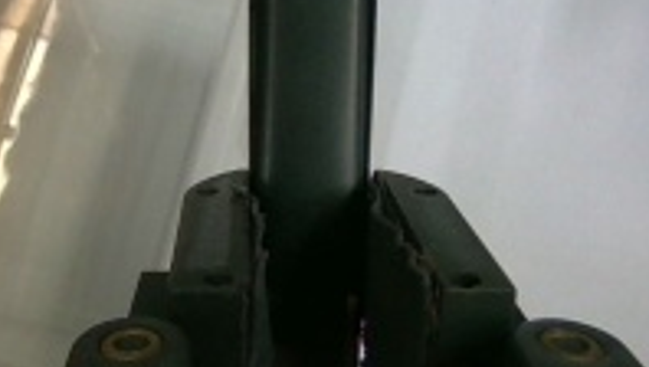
What distance is the small black rectangular block near [309, 83] from the camera at?
Answer: about 9.1 centimeters
From the camera, how far is the point at [152, 221]?
Answer: about 23.9 centimeters
Given 20 centimeters, is the point at [263, 132] nearer the camera than that? (yes/no)
Answer: yes
How far away from the viewer does the drawer near [90, 63] sit?
Answer: about 24.6 centimeters
Distance, the small black rectangular block near [309, 83] to the point at [263, 132]?
Answer: about 0.8 centimeters
Of the two, the point at [8, 332] and the point at [303, 240], which is closest to the camera?
Answer: the point at [303, 240]
the depth at the point at [499, 178]?
Answer: about 25.6 centimeters
